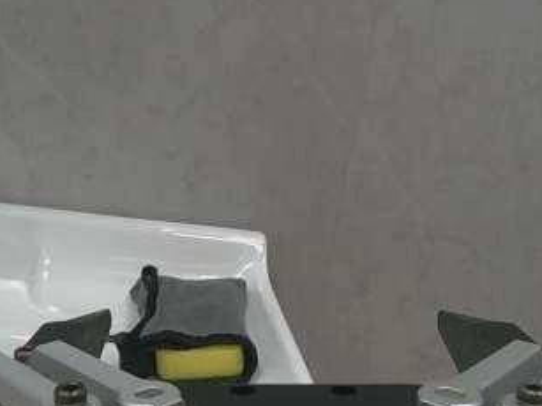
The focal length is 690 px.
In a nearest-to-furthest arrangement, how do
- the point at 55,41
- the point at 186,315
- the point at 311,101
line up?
the point at 186,315 → the point at 55,41 → the point at 311,101

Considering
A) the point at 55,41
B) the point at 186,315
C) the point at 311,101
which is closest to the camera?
the point at 186,315

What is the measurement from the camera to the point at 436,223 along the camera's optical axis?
2.496 ft

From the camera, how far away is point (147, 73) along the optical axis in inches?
25.71

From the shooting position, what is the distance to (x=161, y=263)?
0.670 meters

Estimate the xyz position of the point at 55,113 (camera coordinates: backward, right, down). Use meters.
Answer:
(-0.648, -0.207, -0.086)

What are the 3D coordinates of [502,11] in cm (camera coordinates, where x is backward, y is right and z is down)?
(-70.5, 23.7, -19.7)

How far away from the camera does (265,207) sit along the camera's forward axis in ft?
2.354

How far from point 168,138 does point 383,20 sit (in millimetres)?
245

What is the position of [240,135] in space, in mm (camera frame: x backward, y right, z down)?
(-690, -31, -69)

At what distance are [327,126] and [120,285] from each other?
0.259 metres

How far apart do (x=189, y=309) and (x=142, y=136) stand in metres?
0.194

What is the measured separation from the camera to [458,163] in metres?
0.745

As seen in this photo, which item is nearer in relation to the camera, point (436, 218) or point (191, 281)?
point (191, 281)

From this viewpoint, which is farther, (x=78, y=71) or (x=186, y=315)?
(x=78, y=71)

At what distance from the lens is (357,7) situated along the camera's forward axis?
67.4 centimetres

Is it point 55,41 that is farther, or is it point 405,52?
point 405,52

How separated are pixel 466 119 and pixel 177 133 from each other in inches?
12.02

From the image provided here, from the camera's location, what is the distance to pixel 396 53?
696mm

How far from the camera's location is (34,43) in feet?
2.048

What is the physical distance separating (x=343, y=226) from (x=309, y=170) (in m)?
0.075

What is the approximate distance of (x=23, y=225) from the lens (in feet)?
2.114

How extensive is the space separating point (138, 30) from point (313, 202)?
25.0 cm
